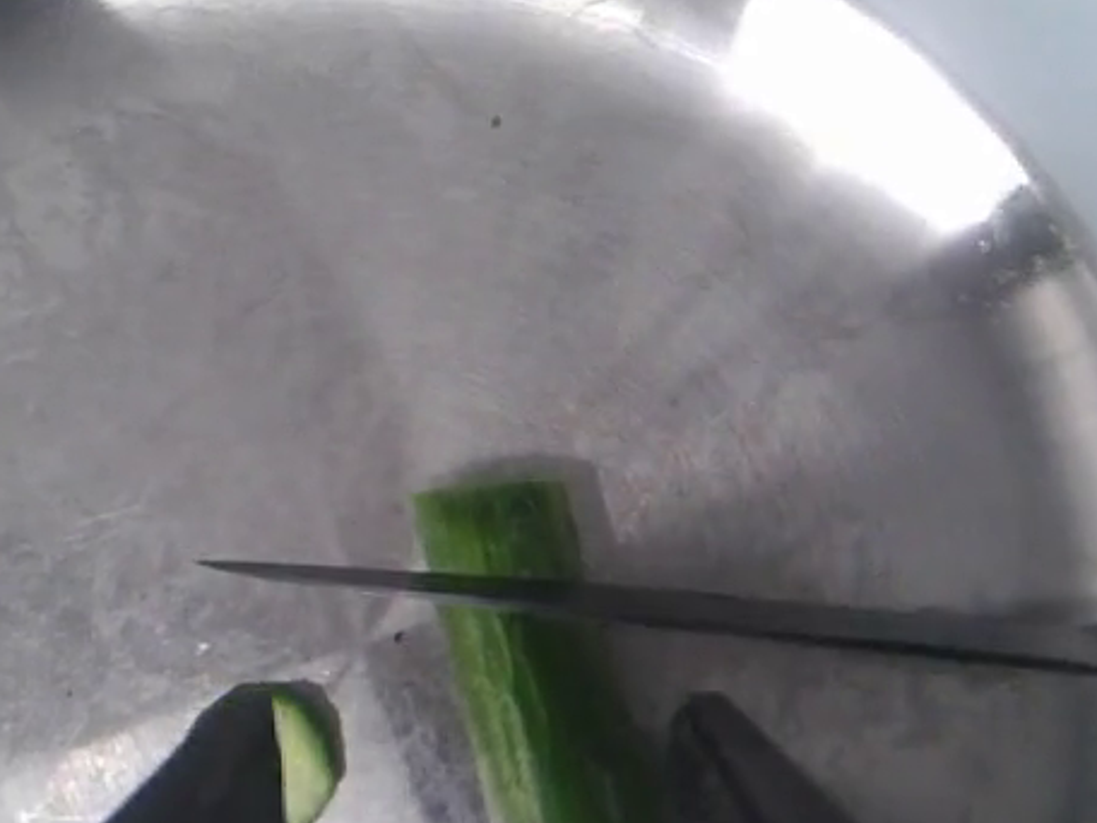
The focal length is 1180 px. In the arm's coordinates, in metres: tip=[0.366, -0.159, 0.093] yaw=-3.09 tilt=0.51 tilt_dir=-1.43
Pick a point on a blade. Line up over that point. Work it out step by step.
Blade: at (706, 617)
Where the gripper would land: (490, 732)
Error right in the image ≈ 0.034 m
Error up in the image ≈ 0.017 m
Image right, in the arm's axes = (cos(yaw), sin(yaw)) = (cos(-3.09), sin(-3.09)) = (-0.999, -0.052)
Image up, in the arm's axes = (-sin(yaw), cos(yaw)) = (0.052, -0.999)
Move = error right × image right + error up × image up = 0.034 × (-0.999, -0.052) + 0.017 × (0.052, -0.999) = (-0.033, -0.019) m
Target = tip + move = (0.366, -0.159) + (-0.033, -0.019) = (0.333, -0.178) m
Length of the move = √((-0.033)² + (-0.019)²) = 0.038 m
Already lined up (within 0.02 m)? 0.038 ≥ 0.02, so no
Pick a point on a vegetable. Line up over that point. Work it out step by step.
Vegetable: at (542, 737)
Where the gripper would land: (490, 732)
Error right in the image ≈ 0.008 m
Error up in the image ≈ 0.000 m
Image right, in the arm's axes = (cos(yaw), sin(yaw)) = (cos(-3.09), sin(-3.09)) = (-0.999, -0.052)
Image up, in the arm's axes = (-sin(yaw), cos(yaw)) = (0.052, -0.999)
Move = error right × image right + error up × image up = 0.008 × (-0.999, -0.052) + 0.000 × (0.052, -0.999) = (-0.008, 0.000) m
Target = tip + move = (0.366, -0.159) + (-0.008, 0.000) = (0.358, -0.159) m
Length of the move = √((-0.008)² + 0.000²) = 0.008 m
Already lined up (within 0.02 m)? 0.008 < 0.02, so yes
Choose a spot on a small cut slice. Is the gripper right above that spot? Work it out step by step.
Small cut slice: at (309, 756)
Where the gripper would land: (490, 732)
Error right in the image ≈ -0.029 m
Error up in the image ≈ -0.004 m
Image right, in the arm's axes = (cos(yaw), sin(yaw)) = (cos(-3.09), sin(-3.09)) = (-0.999, -0.052)
Image up, in the arm's axes = (-sin(yaw), cos(yaw)) = (0.052, -0.999)
Move = error right × image right + error up × image up = -0.029 × (-0.999, -0.052) + (-0.004) × (0.052, -0.999) = (0.029, 0.006) m
Target = tip + move = (0.366, -0.159) + (0.029, 0.006) = (0.395, -0.153) m
Length of the move = √(0.029² + 0.006²) = 0.030 m
Lined up (within 0.02 m)? 0.030 ≥ 0.02, so no
